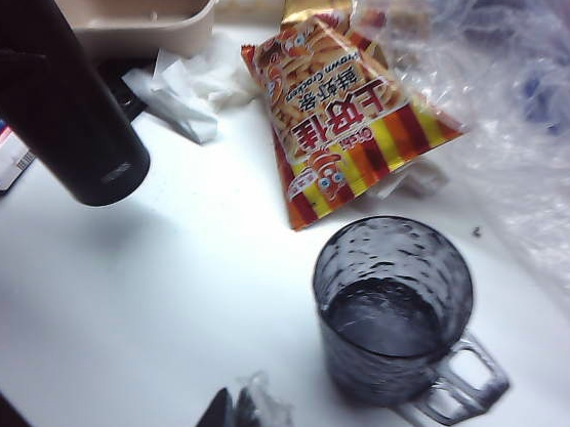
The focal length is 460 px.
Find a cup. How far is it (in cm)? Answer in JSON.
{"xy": [394, 287], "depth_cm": 30.1}
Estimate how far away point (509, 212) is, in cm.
34.8
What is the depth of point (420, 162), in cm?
35.6
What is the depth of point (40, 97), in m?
0.250
